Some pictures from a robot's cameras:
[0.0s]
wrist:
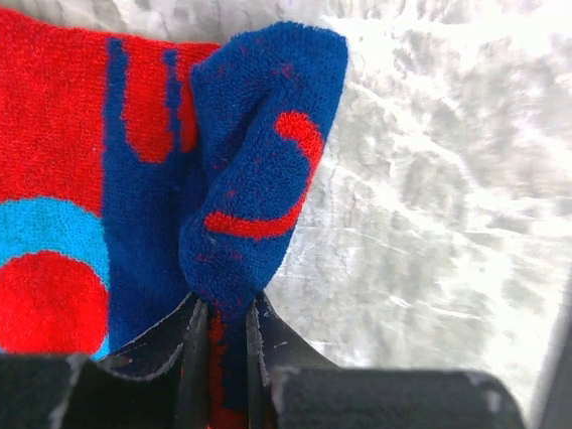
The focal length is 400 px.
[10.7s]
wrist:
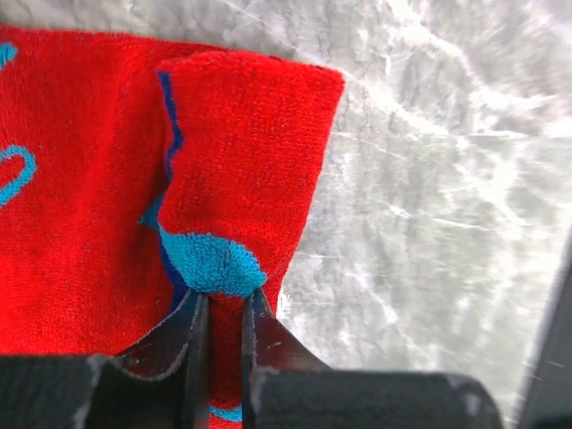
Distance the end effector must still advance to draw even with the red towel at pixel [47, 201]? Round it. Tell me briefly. Around 2 cm forward.
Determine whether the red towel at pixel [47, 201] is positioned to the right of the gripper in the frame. No
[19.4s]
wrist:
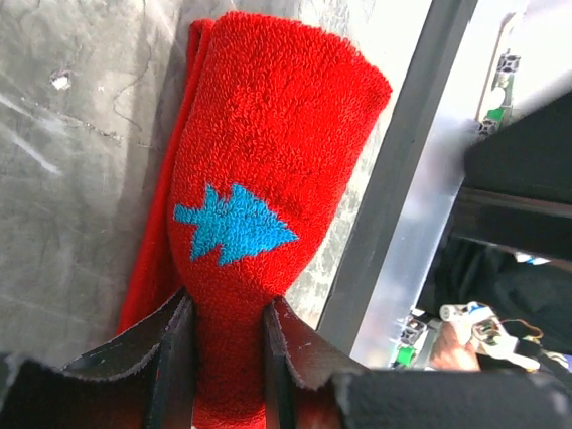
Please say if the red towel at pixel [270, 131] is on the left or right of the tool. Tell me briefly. Right, no doubt.
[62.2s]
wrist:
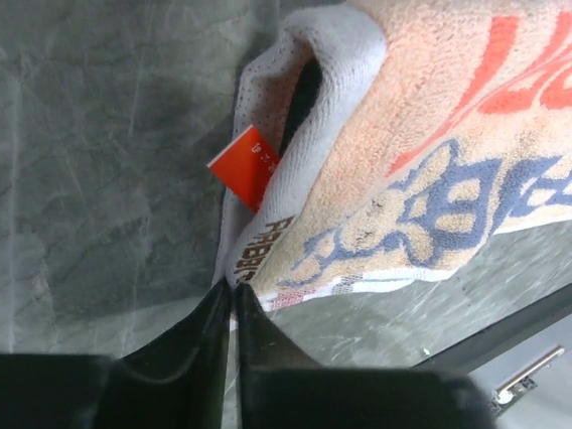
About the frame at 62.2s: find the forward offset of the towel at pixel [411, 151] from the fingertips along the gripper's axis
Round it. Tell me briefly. Approx. 2 cm.
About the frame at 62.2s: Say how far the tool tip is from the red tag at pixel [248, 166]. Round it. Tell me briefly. The gap is 5 cm.
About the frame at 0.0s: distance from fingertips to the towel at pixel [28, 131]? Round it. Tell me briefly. Looks like 9 cm.
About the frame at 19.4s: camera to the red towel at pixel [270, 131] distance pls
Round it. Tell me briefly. It's about 11 cm away.
